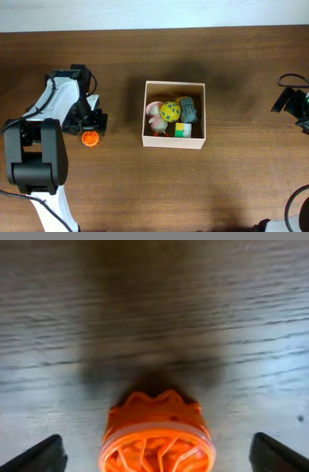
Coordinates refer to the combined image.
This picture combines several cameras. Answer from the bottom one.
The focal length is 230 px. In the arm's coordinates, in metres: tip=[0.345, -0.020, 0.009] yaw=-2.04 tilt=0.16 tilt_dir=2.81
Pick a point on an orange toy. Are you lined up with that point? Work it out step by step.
Orange toy: pixel (156, 448)
Where the gripper would land: (157, 446)
Offset right in the picture ~ 0.000 m
Offset up in the picture ~ 0.004 m
Picture right, in the arm's axes = (cos(yaw), sin(yaw)) = (cos(-2.04), sin(-2.04)) = (-0.452, -0.892)
Picture up, in the arm's axes = (-sin(yaw), cos(yaw)) = (0.892, -0.452)
Move = offset right * picture right + offset up * picture up = 0.000 * (-0.452, -0.892) + 0.004 * (0.892, -0.452) = (0.004, -0.002) m
Goal = tip + move = (0.345, -0.020) + (0.004, -0.002) = (0.349, -0.022) m
Length of the move = sqrt(0.004**2 + (-0.002)**2) = 0.004 m
Lined up (within 0.02 m)? 0.004 < 0.02, so yes
